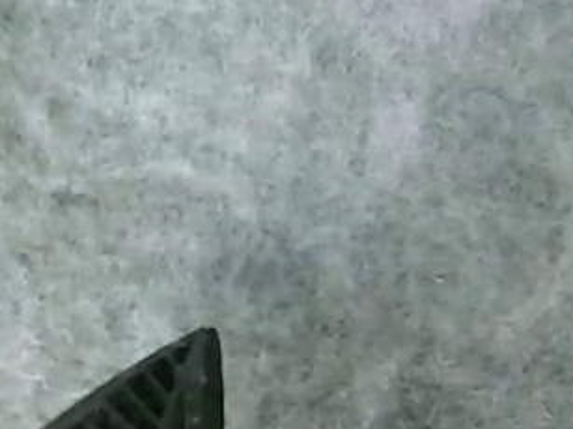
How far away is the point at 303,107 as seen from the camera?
14.3 cm

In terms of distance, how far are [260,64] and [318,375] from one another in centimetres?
5.4

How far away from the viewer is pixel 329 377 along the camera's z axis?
145 millimetres

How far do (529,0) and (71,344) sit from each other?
0.318 ft

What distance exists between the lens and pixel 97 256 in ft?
0.459

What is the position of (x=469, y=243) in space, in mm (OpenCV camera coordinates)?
(32, 5, 147)

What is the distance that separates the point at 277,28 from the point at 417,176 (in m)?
0.035

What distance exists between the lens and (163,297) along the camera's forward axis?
14.1 centimetres

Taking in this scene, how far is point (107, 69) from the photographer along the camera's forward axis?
13.9 centimetres

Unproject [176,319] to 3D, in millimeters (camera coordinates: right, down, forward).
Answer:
(-19, 18, 141)

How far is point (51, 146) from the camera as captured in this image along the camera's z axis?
0.138 m

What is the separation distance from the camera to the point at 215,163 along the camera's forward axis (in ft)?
0.465

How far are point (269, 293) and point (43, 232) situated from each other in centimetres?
3.9

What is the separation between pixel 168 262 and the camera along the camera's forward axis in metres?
0.141

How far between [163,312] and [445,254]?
49mm

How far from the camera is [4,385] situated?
139 millimetres

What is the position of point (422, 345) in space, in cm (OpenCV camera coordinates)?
(2.3, 2.3, 14.7)

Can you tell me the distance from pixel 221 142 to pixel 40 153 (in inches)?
1.18
